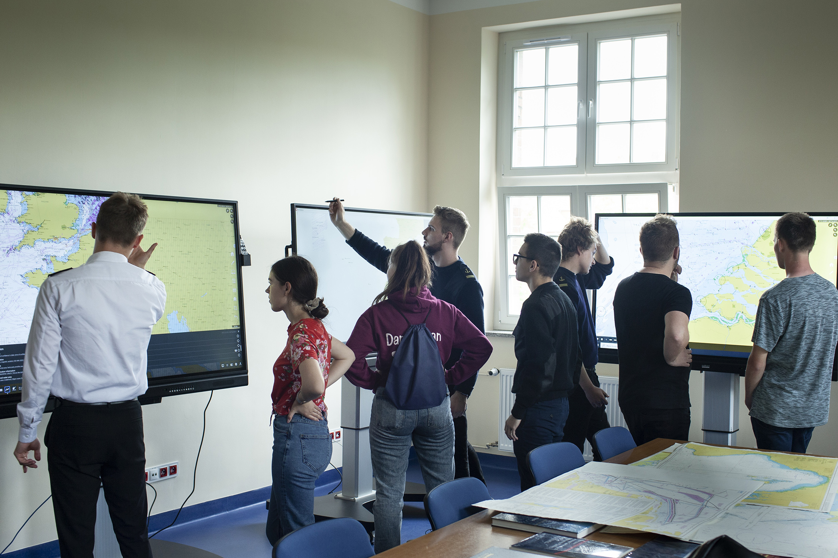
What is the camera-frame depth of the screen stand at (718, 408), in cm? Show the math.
Opposite edges: (722, 372), (720, 444)
Physical size across the view ≈ 37.8 cm
Size in pixels = sqrt((722 - 720)^2 + (444 - 372)^2) = 72 px
Focal length ≈ 700 px
Depth = focal length * physical size / size in pixels = 700 * 37.8 / 72 = 367.5 cm
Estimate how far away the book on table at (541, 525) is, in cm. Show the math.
Opposite edges: (491, 518), (595, 531)
Physical size across the view ≈ 25.7 cm
Size in pixels = sqrt((595 - 491)^2 + (531 - 518)^2) = 105 px
Depth = focal length * physical size / size in pixels = 700 * 25.7 / 105 = 171.3 cm
